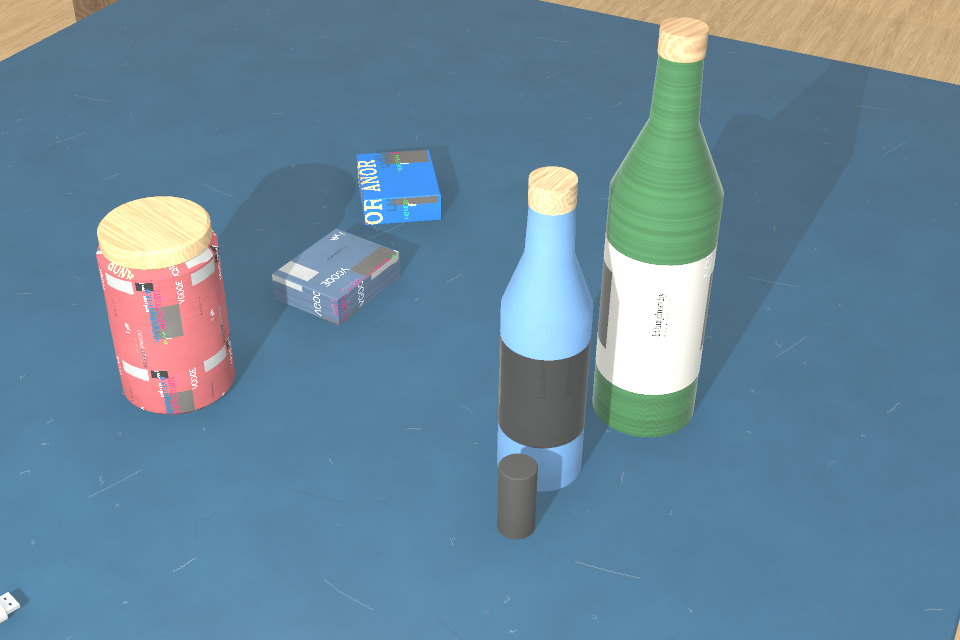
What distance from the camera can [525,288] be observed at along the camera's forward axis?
2.642 ft

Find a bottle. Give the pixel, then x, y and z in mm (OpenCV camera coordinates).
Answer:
(659,252), at (118, -44, 842)

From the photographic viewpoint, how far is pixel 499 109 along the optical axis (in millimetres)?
1360

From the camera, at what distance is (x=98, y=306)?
106.1cm

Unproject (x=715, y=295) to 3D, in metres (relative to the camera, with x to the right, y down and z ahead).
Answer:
(0.199, -0.021, 1.084)

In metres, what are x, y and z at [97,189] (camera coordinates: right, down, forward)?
(-0.362, -0.124, 1.216)

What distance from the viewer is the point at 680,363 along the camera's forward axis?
90.1 centimetres

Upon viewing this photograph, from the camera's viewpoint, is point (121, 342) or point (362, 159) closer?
point (121, 342)

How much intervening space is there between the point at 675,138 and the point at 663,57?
2.09 inches

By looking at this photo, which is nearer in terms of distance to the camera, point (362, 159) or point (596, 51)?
point (362, 159)

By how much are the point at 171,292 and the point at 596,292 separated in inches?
14.61

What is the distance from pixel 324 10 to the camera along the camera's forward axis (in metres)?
1.571

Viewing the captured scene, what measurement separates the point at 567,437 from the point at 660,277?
0.124 metres

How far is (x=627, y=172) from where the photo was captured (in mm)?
838

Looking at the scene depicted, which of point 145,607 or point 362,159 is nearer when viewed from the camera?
point 145,607

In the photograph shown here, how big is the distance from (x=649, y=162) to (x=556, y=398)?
0.164 metres

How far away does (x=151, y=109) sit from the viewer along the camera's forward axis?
1351 millimetres

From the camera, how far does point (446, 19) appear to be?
5.093ft
